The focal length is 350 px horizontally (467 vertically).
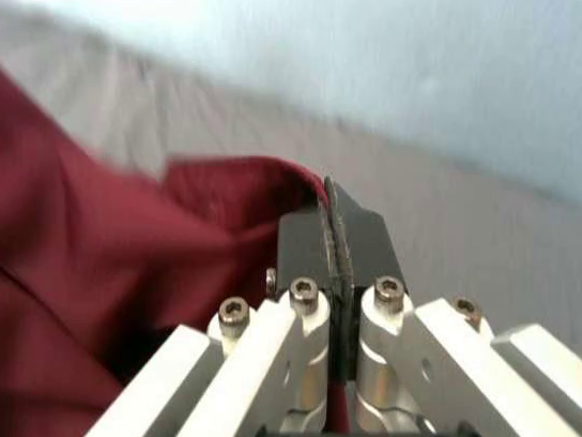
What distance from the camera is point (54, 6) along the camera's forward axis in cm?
75.1

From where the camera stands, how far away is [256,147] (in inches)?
19.88

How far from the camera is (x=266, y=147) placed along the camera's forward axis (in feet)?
1.656

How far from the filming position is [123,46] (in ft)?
2.238

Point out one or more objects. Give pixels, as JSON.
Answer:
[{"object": "shirt", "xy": [78, 261]}]
